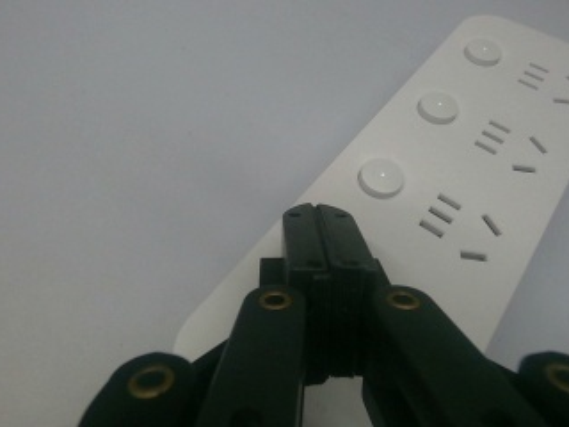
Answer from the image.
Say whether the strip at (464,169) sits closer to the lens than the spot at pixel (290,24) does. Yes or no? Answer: yes
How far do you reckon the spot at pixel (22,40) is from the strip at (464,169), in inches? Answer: around 9.0in
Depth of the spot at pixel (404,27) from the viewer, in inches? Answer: around 8.9in
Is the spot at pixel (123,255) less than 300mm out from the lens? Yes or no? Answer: yes
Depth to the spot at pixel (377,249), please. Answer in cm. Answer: around 12.0cm
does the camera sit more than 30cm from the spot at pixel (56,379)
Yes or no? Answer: no
